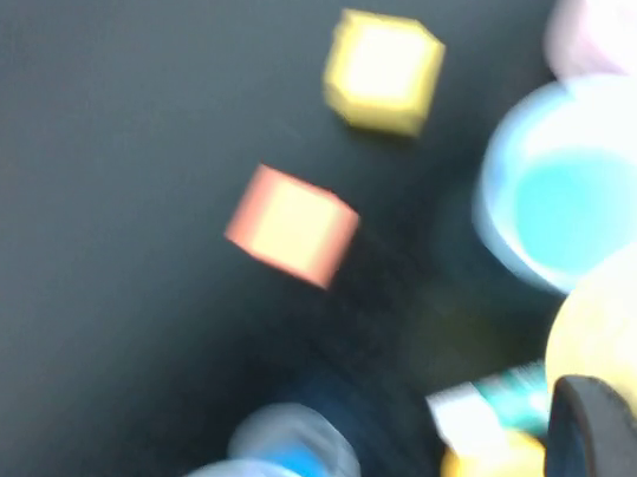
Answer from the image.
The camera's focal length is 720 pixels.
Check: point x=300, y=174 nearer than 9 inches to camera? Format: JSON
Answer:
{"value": false}
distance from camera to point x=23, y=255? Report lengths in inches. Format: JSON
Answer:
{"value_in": 13.8}
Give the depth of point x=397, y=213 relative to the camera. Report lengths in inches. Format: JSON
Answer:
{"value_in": 13.6}
